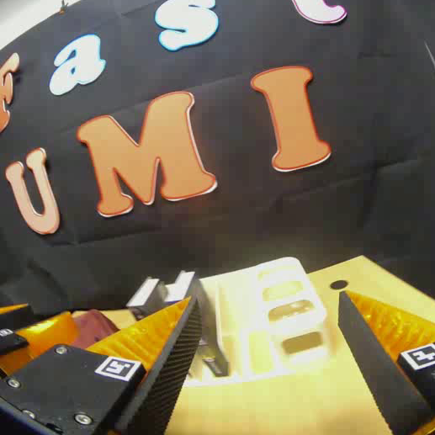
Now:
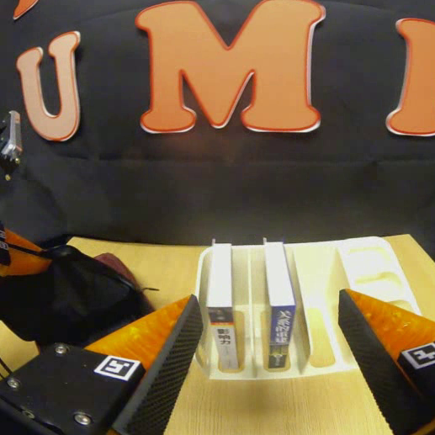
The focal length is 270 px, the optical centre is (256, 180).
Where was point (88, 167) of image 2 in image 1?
[73, 250]
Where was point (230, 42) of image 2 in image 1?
[138, 140]
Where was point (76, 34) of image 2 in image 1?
[42, 150]
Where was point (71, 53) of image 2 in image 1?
[42, 165]
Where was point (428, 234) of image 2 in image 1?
[381, 250]
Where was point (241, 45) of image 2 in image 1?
[146, 140]
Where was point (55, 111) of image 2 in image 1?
[41, 211]
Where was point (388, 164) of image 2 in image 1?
[294, 198]
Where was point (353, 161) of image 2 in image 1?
[261, 204]
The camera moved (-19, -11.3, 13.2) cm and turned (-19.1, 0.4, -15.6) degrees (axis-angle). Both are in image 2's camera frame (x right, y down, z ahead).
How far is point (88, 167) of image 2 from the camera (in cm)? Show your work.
Match in image 1: (73, 250)
Lens distortion: too large to triangulate
Depth ~ 55.9 cm
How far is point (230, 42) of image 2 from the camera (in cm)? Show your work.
Match in image 1: (138, 140)
Lens distortion: too large to triangulate
Depth ~ 41.8 cm
